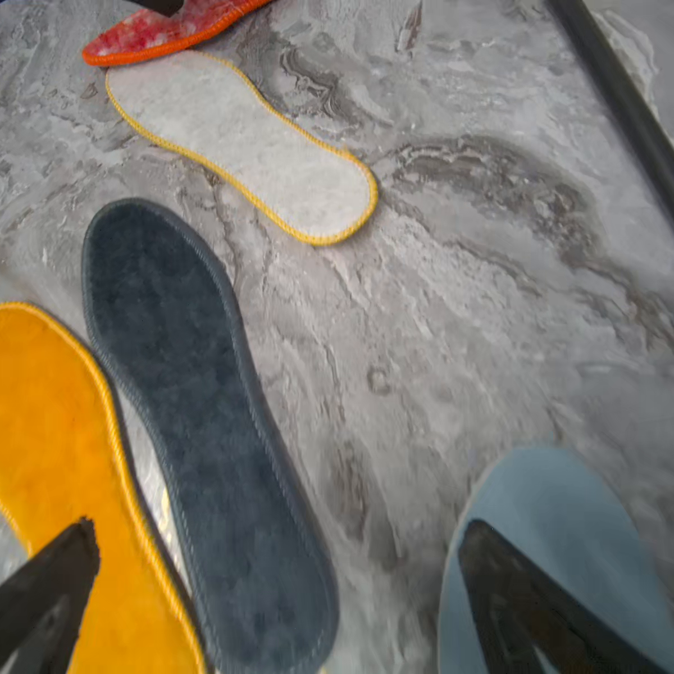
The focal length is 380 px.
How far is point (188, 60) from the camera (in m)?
0.280
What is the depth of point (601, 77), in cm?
22.0
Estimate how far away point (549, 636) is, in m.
0.071
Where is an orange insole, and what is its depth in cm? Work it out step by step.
Location: (40, 433)
Opposite edges: (8, 521), (134, 477)
Span in pixels = sqrt((134 - 8)^2 + (521 - 477)^2) = 133 px
True span ≈ 6.7 cm
Distance from the camera = focal length * true span / span in pixels = 380 * 6.7 / 133 = 19.1 cm
